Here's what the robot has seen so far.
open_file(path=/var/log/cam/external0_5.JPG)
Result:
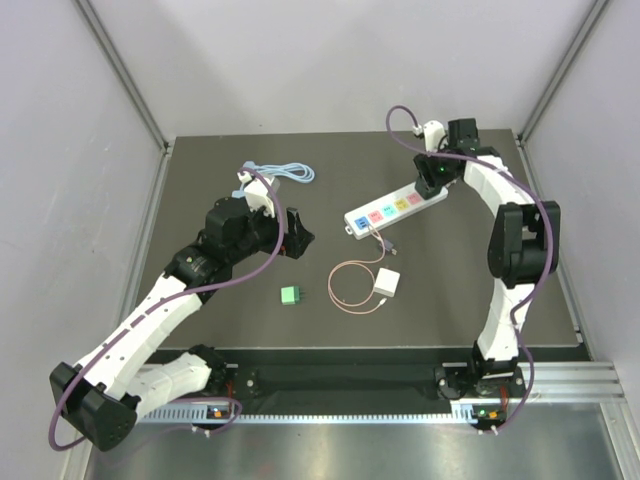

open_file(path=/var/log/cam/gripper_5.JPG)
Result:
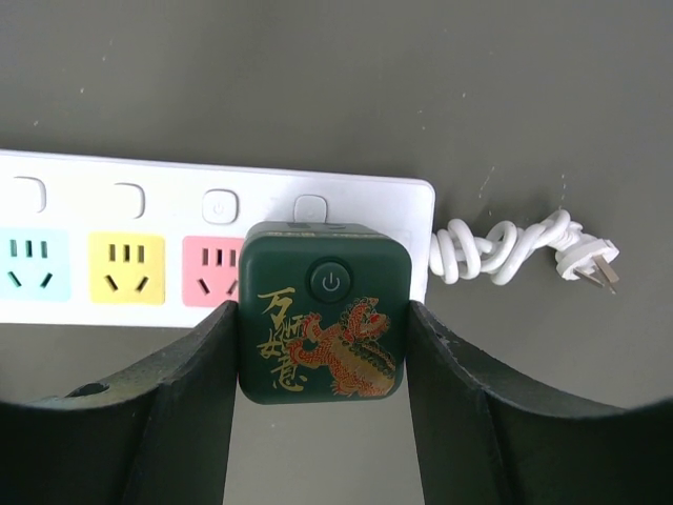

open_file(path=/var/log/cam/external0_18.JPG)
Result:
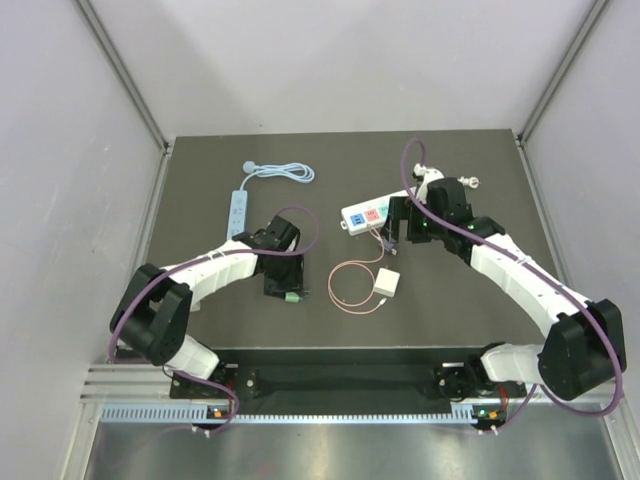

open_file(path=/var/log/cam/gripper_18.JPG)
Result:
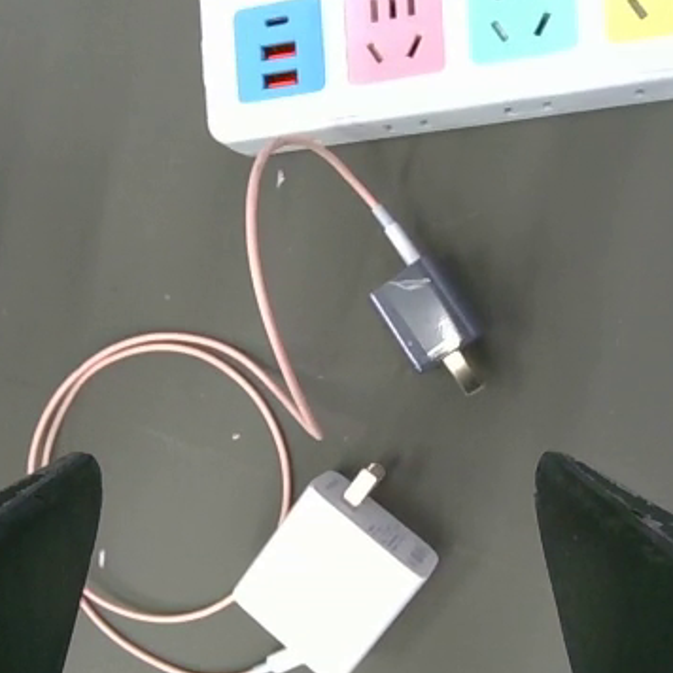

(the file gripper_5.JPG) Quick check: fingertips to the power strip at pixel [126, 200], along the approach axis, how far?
5.6 cm in the pointing direction.
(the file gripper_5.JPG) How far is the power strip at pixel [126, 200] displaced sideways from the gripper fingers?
About 9.0 cm left.
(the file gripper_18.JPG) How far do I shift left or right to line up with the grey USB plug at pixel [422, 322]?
Roughly 3.3 cm right for the grey USB plug at pixel [422, 322].
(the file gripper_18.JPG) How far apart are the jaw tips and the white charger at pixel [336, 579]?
Estimated at 13.1 cm.
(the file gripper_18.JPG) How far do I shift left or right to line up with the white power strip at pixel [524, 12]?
Just about 6.4 cm right.
